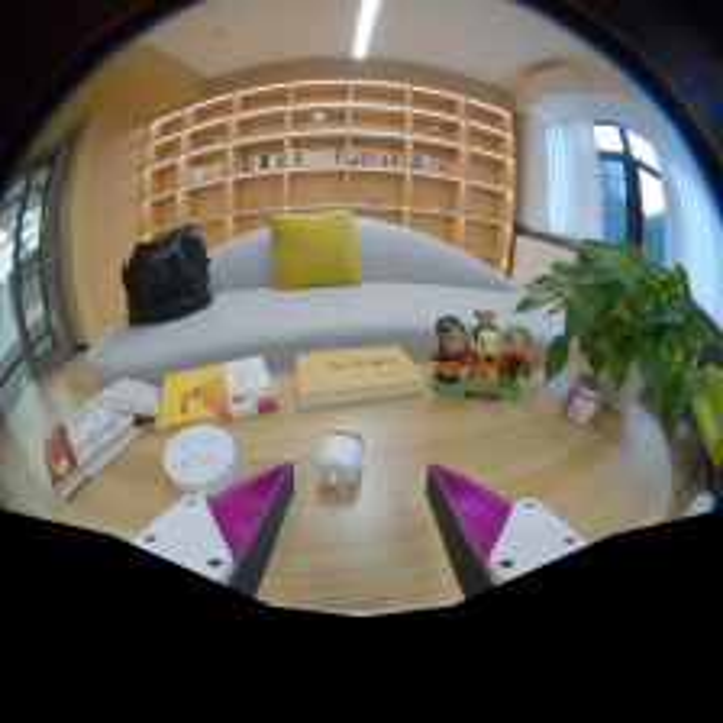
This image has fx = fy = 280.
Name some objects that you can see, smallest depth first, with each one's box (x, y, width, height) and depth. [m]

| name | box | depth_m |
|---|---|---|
| round white power strip | [165, 423, 74, 74] | 0.274 |
| small tin can | [562, 374, 42, 49] | 0.359 |
| yellow hardcover book | [155, 355, 123, 78] | 0.413 |
| colorful cartoon figurine | [494, 326, 48, 55] | 0.426 |
| colorful cartoon figurine | [468, 310, 36, 74] | 0.431 |
| colorful cartoon figurine | [426, 316, 42, 68] | 0.434 |
| yellow hardcover book | [297, 345, 126, 62] | 0.468 |
| black leather bag | [123, 223, 90, 103] | 0.779 |
| yellow pillow | [268, 210, 97, 80] | 1.164 |
| light gray sofa | [87, 219, 475, 168] | 1.342 |
| wooden bookshelf | [142, 77, 374, 197] | 2.283 |

